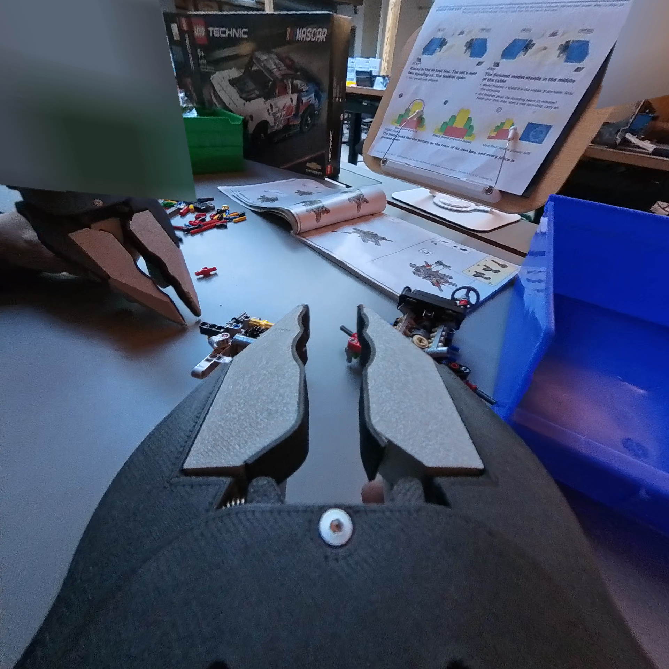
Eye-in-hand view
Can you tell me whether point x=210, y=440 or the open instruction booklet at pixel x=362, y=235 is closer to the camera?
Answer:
Point x=210, y=440.
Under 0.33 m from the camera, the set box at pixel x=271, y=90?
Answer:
No.
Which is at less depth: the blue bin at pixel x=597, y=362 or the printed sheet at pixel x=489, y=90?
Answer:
The blue bin.
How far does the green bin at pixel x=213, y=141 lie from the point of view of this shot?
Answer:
0.594 m.
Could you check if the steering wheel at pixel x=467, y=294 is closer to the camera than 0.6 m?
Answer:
Yes.
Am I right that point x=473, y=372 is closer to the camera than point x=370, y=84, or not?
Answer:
Yes.
